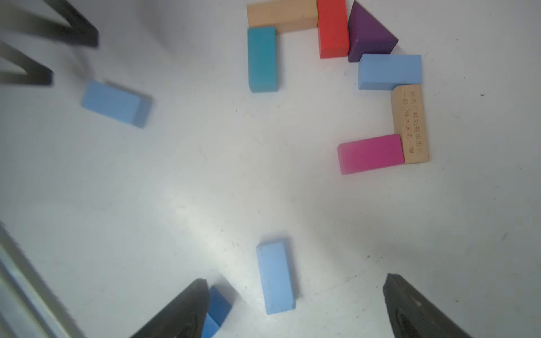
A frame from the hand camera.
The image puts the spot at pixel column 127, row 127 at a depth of 0.205 meters.
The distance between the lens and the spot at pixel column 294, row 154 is 0.198 meters.
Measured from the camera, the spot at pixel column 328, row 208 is 0.192 meters away.
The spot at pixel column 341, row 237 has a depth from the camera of 0.189 meters.
